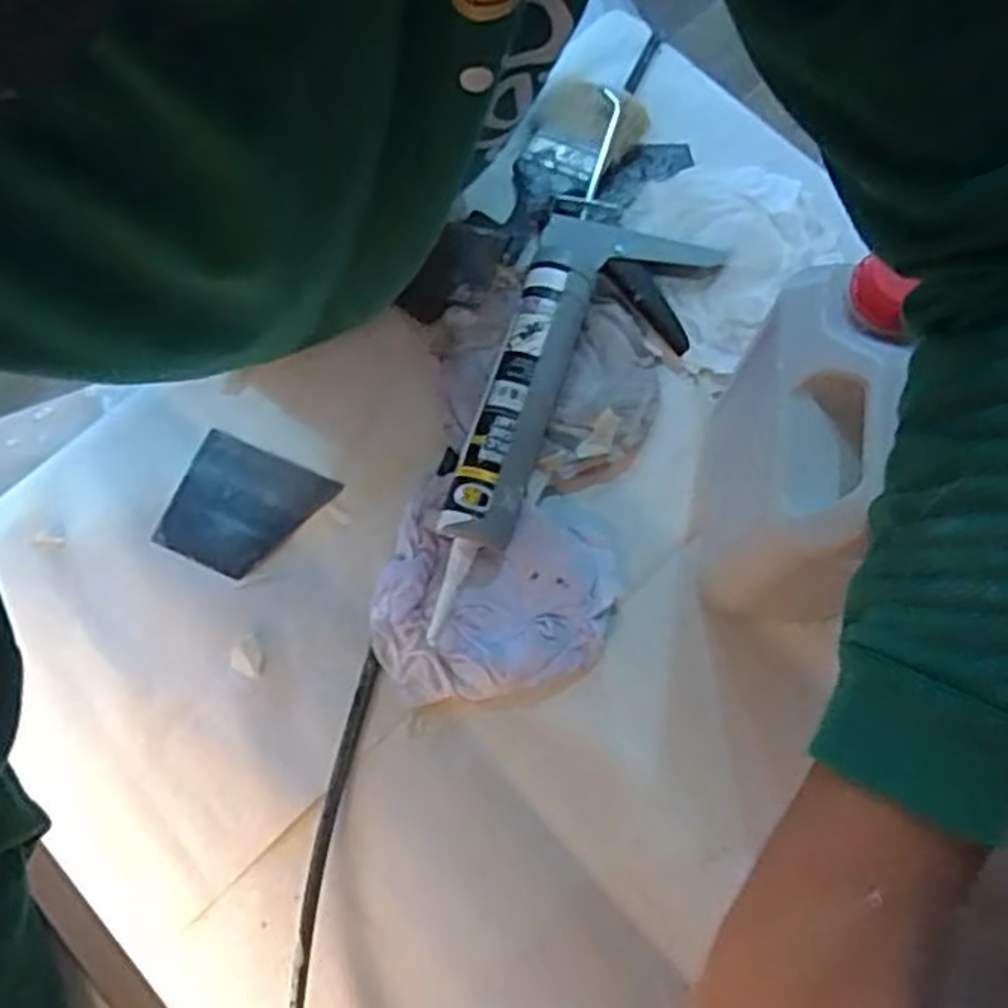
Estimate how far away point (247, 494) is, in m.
0.671
